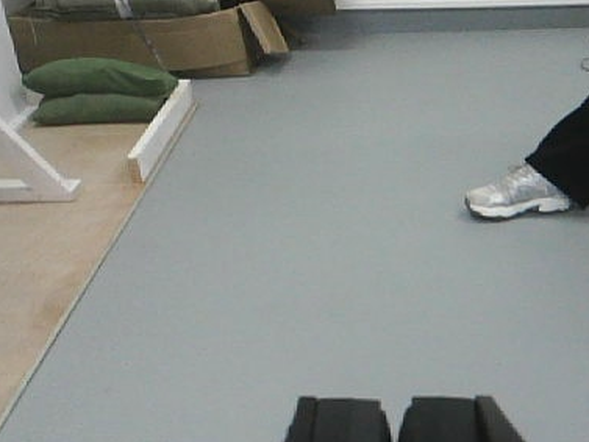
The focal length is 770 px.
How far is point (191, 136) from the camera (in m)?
2.533
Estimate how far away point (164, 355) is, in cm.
157.5
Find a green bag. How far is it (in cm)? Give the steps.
Location: (71, 77)
Opposite edges: (24, 77), (174, 77)
Span in pixels = 174 - 24 = 150 px
Physical span ~ 47.2 cm
Distance from the camera = focal length * physical span / span in pixels = 770 * 47.2 / 150 = 242.3 cm
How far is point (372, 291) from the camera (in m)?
1.756
